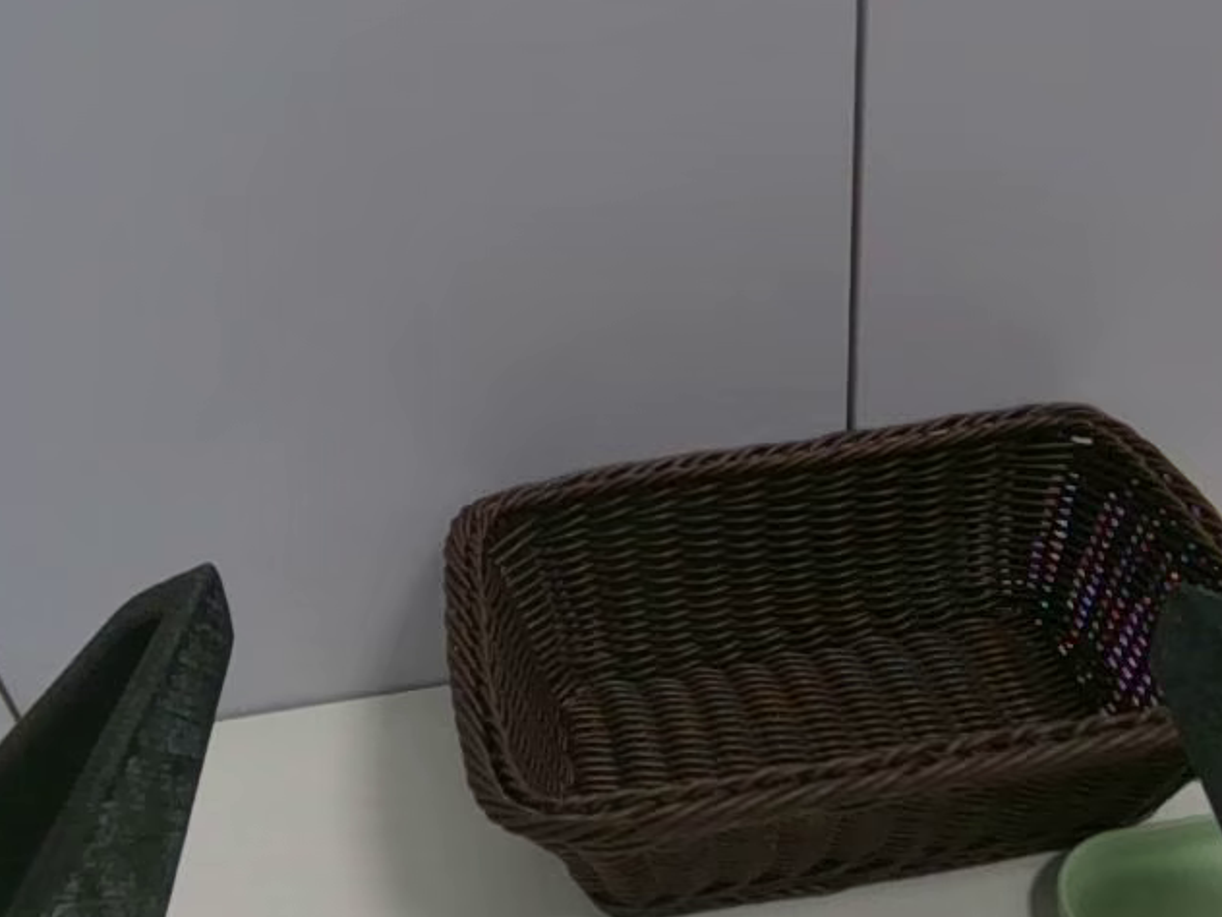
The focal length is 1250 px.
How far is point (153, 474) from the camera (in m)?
0.523
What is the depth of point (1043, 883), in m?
0.473
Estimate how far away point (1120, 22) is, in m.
0.454
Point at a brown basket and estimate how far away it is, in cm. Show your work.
Pixel: (795, 641)
Endpoints: (842, 435), (907, 873)
Apparent size = √((907 − 842)² + (873 − 435)²) = 443 px
True size ≈ 18.7 cm
Depth = focal length × true size / apparent size = 1250 × 18.7 / 443 = 52.8 cm
